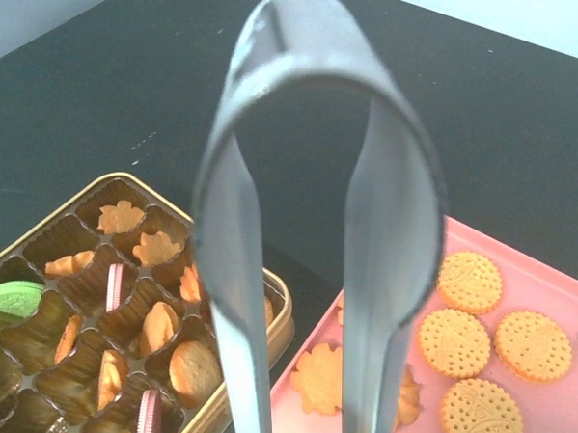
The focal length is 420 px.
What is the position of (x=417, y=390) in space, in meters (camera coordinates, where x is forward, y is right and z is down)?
(0.262, 0.082, 0.110)

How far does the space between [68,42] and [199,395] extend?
0.482 meters

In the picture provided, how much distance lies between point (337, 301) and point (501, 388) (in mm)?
118

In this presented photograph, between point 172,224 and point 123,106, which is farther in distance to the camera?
point 123,106

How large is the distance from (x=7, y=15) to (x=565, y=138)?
687 mm

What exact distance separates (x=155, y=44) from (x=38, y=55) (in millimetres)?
144

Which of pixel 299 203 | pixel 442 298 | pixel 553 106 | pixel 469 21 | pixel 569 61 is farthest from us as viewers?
pixel 469 21

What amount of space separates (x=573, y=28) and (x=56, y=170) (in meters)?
0.580

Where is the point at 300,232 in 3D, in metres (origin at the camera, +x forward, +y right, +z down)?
(0.343, 0.010, 0.013)

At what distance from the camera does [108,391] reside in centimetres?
24.1

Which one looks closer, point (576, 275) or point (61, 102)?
point (576, 275)

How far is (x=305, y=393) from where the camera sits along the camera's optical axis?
0.843 feet

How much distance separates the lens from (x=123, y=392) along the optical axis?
0.774 feet

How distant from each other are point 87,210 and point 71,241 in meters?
0.025

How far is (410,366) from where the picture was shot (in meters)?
0.273

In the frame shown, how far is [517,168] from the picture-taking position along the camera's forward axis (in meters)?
0.370

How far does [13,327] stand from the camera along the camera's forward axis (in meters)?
0.261

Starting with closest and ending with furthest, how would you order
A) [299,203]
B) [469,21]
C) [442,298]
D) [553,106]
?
[442,298], [299,203], [553,106], [469,21]

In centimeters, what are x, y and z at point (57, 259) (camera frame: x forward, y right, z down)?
(28.9, -15.8, 3.0)

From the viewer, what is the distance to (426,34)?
1.638 ft

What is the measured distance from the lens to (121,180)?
31.9 centimetres

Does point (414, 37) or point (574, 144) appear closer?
point (574, 144)

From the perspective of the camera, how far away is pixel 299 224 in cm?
34.9
